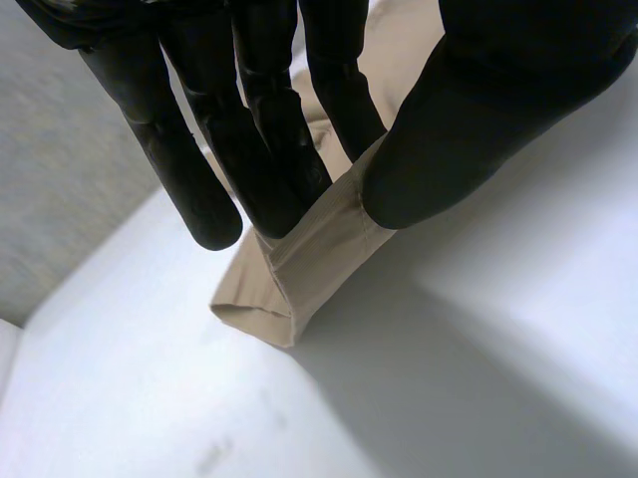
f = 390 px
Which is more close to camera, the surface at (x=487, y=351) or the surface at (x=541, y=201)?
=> the surface at (x=487, y=351)
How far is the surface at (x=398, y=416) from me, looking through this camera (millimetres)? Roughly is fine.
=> 181 mm
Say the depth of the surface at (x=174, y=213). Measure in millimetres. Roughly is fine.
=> 567 mm
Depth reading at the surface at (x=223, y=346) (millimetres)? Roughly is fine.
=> 289 mm
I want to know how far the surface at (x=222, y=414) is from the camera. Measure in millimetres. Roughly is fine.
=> 244 mm
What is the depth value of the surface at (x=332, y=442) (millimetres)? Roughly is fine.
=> 191 mm
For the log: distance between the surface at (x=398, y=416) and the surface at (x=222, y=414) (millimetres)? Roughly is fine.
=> 119 mm
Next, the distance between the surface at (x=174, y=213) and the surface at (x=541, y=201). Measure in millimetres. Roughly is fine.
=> 485 mm
